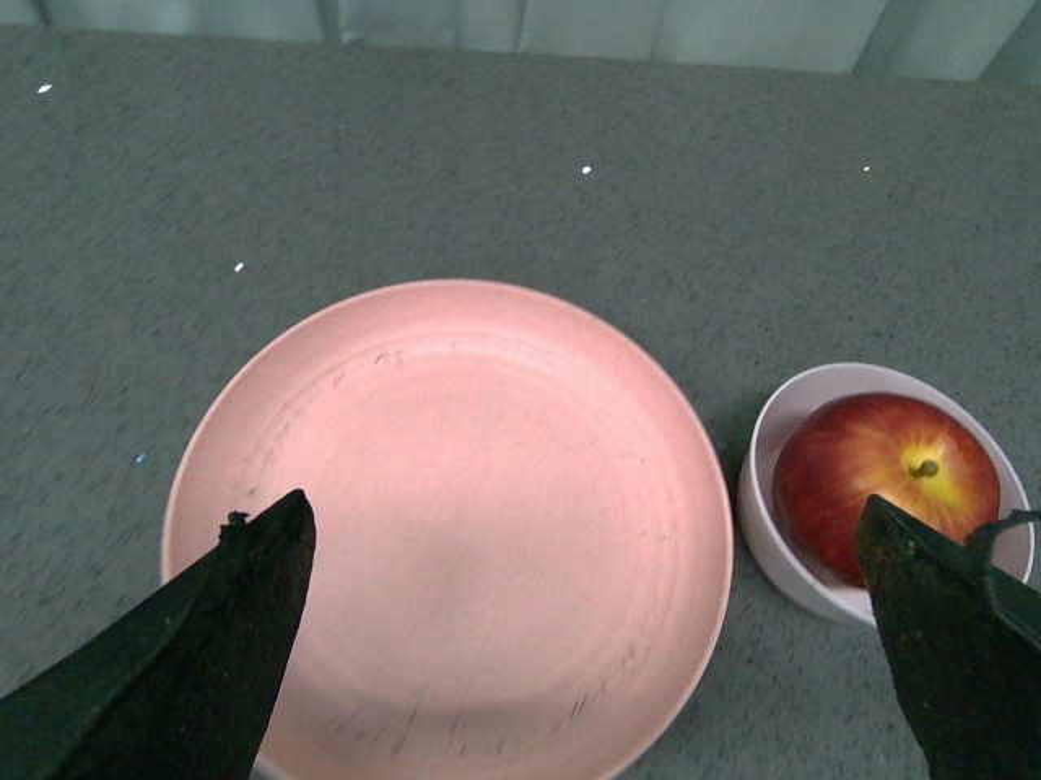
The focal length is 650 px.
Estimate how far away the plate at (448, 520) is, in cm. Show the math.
Actual size: about 22.0 cm
Edge pixels: (163, 529), (732, 529)
Size in the image = 732 - 163 = 569 px
Distance from the camera = focal length * actual size / size in the image = 650 * 22.0 / 569 = 25.1 cm
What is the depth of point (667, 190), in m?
0.411
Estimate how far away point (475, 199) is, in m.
0.388
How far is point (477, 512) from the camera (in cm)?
28.1
